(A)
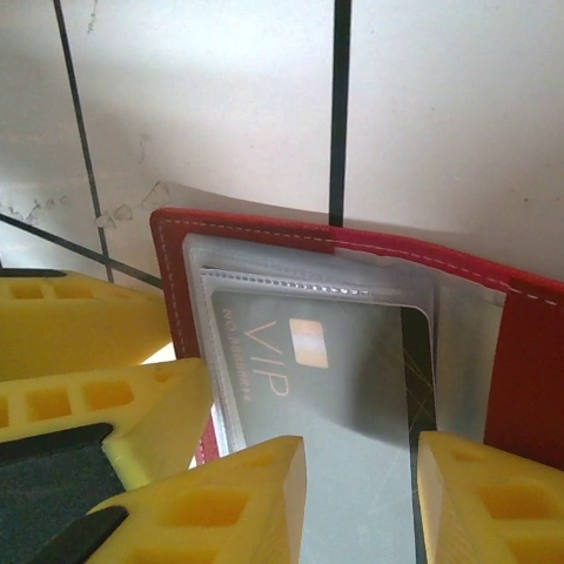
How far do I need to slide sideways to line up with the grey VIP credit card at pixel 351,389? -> left by 0.2 cm
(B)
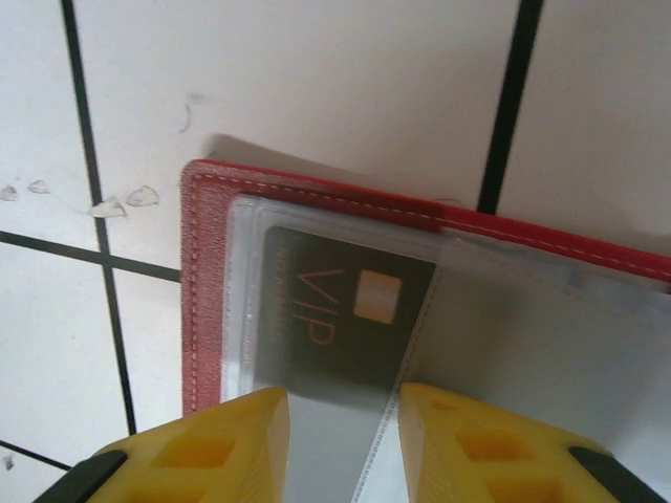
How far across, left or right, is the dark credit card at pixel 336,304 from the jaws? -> left by 0.2 cm
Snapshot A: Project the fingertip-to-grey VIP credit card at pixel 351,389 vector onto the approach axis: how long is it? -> 1.7 cm
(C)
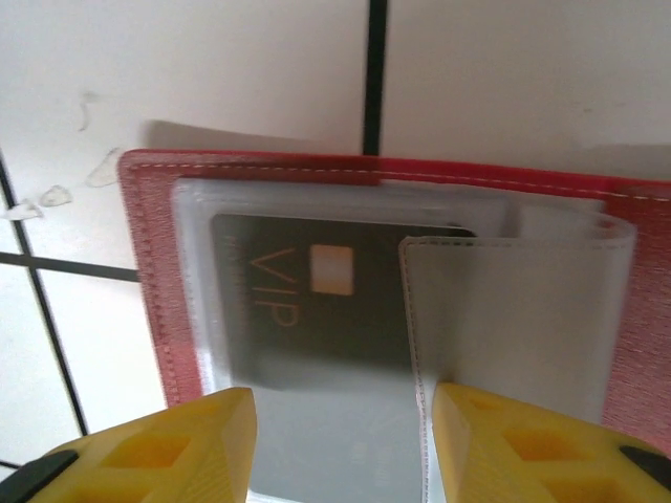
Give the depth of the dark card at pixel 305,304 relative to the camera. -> 9.0 cm
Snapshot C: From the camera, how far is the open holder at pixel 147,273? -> 10.2 cm
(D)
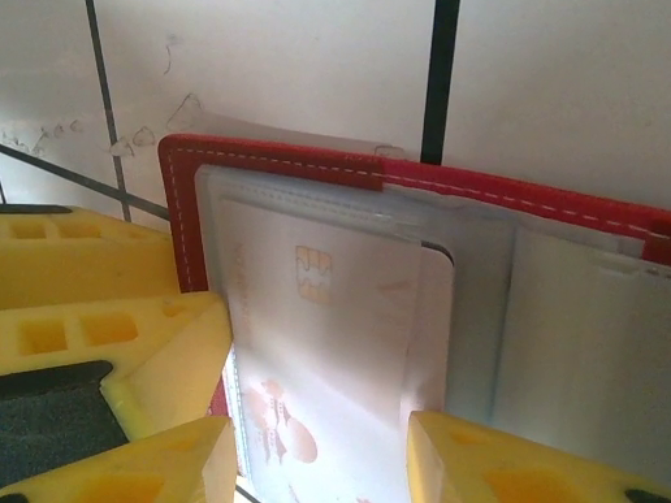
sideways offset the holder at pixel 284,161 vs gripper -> left by 0.7 cm
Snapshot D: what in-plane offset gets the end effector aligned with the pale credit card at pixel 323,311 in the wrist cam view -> right by 0.1 cm, then up by 1.7 cm
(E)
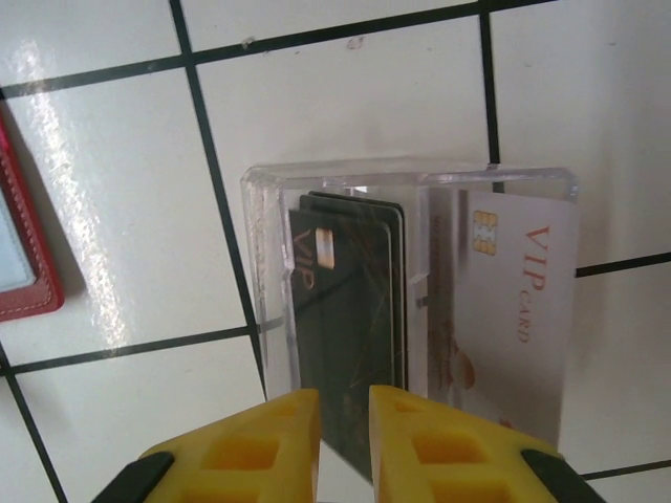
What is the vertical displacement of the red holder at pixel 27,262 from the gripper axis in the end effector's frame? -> up by 0.4 cm
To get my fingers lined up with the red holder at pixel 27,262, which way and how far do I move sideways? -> left by 11.4 cm
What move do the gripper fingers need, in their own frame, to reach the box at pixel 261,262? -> left by 3.0 cm, then up by 0.1 cm, then forward by 7.1 cm
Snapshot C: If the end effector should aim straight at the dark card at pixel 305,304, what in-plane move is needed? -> left by 0.8 cm, then up by 2.3 cm
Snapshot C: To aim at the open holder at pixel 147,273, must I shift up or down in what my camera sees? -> up
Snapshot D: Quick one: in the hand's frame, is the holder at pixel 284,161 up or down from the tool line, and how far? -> up by 4.3 cm
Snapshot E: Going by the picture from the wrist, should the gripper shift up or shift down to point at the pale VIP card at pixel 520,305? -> up
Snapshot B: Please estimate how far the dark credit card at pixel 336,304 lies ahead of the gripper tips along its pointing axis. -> 1.0 cm
